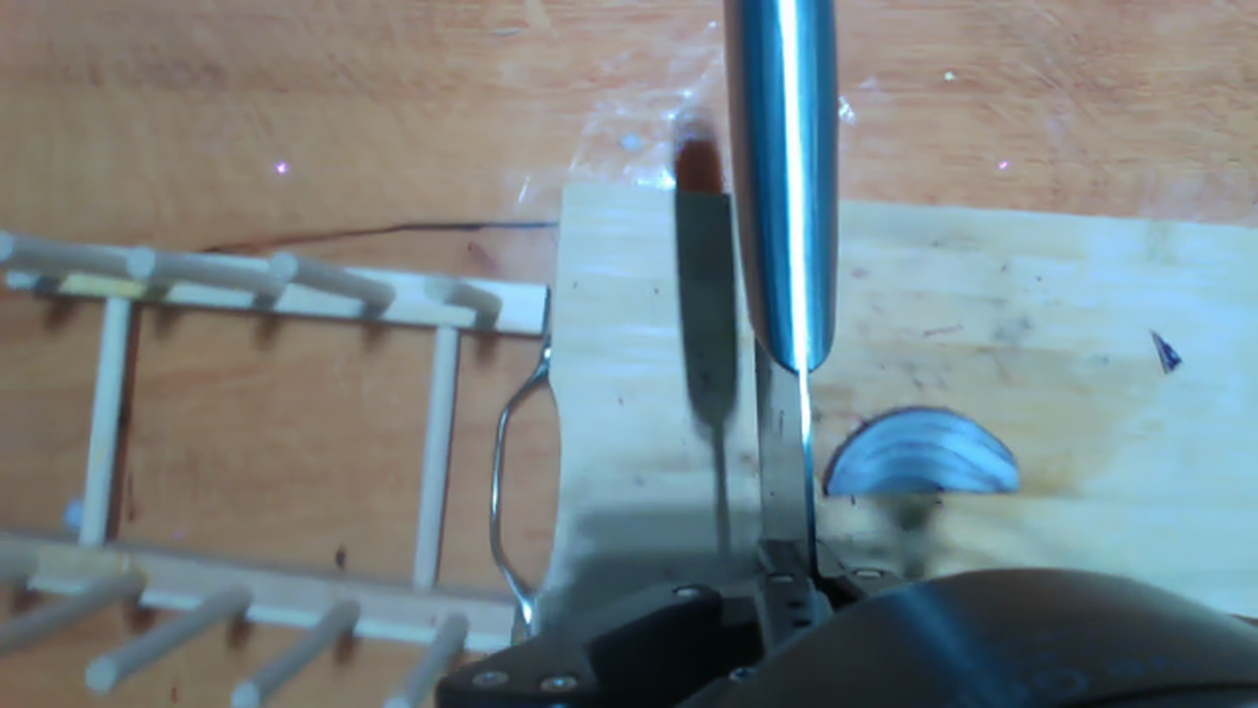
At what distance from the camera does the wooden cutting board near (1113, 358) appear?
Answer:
Looking through the camera, the wooden cutting board near (1113, 358) is about 13.9 inches away.
